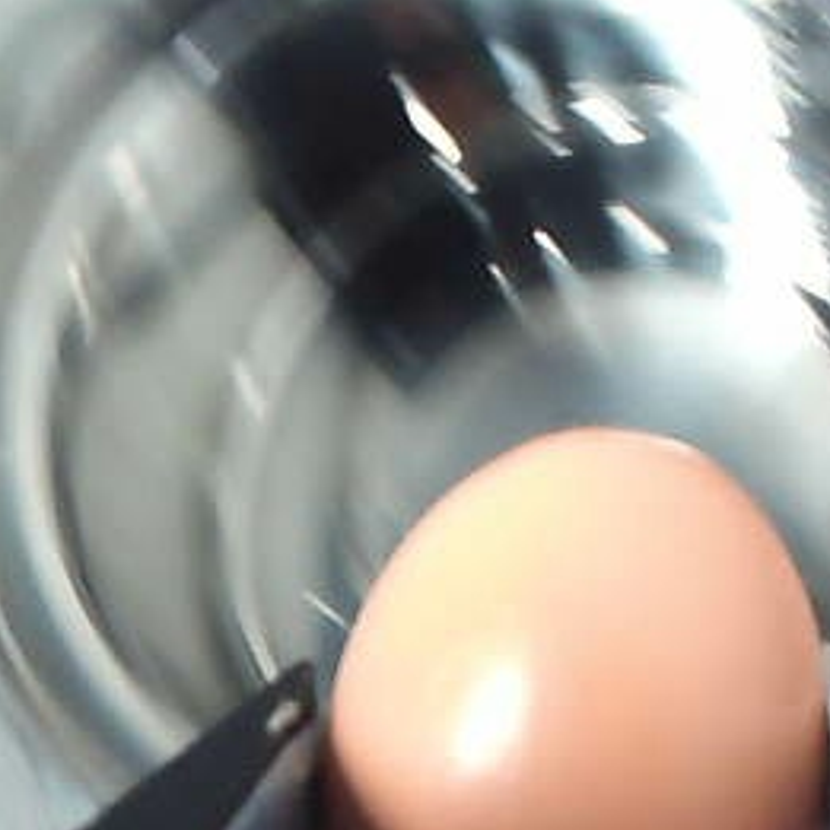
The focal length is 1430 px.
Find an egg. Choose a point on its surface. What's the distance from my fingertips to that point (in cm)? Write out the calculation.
Where the fingertips would meet: pixel (571, 697), depth: about 13.4 cm
Egg: pixel (580, 736), depth: about 10.4 cm
Forward = object depth - fingertip depth = 10.4 - 13.4 = -3.0 cm
Right of the fingertips: about 0.1 cm
Down from the fingertips: about -0.3 cm
Straight-line distance = sqrt(forward^2 + right^2 + down^2) = sqrt((-3.0)^2 + 0.1^2 + (-0.3)^2) = 3.0 cm
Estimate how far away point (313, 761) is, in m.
0.116
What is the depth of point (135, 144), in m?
0.328
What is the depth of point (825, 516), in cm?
35.5
